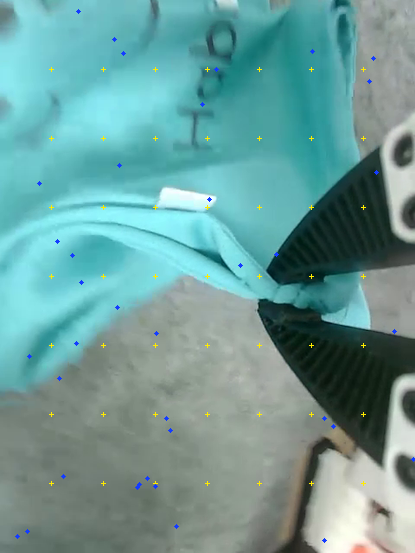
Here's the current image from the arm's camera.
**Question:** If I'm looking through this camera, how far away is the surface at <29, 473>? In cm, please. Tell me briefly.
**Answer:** The camera sees the surface at <29, 473> at a depth of 16.2 cm.

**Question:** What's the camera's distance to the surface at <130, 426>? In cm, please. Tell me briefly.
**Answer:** Measured from the camera, the surface at <130, 426> is 18.3 cm away.

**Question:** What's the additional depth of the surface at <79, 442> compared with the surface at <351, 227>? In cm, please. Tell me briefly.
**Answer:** The front-to-back separation from the surface at <351, 227> back to the surface at <79, 442> is 8.0 cm.

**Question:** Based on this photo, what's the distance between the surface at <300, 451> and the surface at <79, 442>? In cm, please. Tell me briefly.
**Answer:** The surface at <300, 451> and the surface at <79, 442> sit about 13.7 cm from each other.

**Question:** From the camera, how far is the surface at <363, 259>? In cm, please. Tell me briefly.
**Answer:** The distance between the lens and the surface at <363, 259> is 8.9 cm.

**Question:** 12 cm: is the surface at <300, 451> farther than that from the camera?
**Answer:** yep

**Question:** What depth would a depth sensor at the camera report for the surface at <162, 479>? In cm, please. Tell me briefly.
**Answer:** The estimated depth of the surface at <162, 479> from the camera is 19.4 cm.

